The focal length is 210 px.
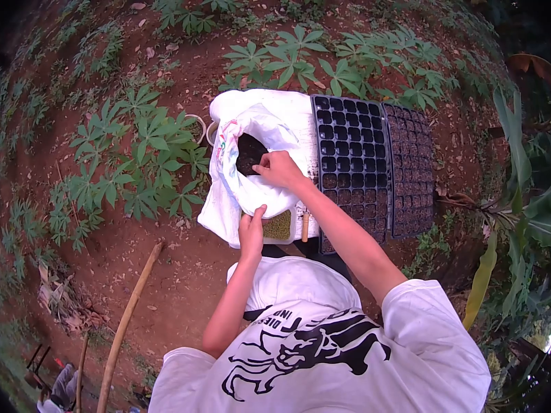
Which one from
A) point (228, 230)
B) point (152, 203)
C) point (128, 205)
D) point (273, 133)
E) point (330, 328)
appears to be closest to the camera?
point (330, 328)

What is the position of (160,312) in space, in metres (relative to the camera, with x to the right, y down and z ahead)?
(-0.940, 0.868, 1.388)

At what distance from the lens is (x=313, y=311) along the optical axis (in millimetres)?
372

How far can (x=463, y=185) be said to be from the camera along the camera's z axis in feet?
5.513

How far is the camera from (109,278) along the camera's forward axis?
1.285 metres

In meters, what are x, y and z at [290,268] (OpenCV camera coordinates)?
(0.035, 0.151, 0.497)

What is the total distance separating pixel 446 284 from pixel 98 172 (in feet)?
10.564

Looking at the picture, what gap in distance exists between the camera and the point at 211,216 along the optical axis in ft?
2.413

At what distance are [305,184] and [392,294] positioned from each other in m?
0.278

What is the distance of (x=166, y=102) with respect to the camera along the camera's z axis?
1.178 metres

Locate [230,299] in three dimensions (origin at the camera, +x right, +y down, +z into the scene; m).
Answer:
(-0.091, 0.188, 0.395)

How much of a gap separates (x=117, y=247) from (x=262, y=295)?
1.449 meters

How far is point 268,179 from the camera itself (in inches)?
19.15

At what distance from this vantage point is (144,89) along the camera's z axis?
27.64 inches

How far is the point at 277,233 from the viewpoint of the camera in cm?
64.3

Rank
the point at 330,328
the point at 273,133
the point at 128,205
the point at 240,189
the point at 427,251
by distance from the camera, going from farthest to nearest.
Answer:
the point at 427,251 → the point at 128,205 → the point at 273,133 → the point at 240,189 → the point at 330,328

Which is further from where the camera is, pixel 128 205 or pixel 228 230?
pixel 128 205

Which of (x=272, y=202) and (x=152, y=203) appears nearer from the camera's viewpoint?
(x=272, y=202)

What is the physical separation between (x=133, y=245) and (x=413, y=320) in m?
1.663

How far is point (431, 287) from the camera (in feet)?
0.774

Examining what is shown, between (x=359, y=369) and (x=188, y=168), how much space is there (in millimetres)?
1283

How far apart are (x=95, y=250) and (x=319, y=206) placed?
173.4cm
